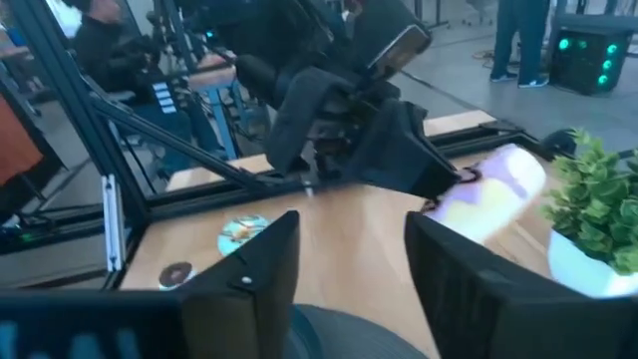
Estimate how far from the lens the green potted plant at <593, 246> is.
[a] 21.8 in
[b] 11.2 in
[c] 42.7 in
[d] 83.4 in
[b]

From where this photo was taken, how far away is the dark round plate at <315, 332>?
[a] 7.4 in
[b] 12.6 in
[b]

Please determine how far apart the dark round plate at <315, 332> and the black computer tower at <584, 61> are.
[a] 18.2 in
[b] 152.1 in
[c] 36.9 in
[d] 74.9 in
[b]

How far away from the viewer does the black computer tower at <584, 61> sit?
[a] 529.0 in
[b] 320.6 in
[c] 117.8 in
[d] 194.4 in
[c]

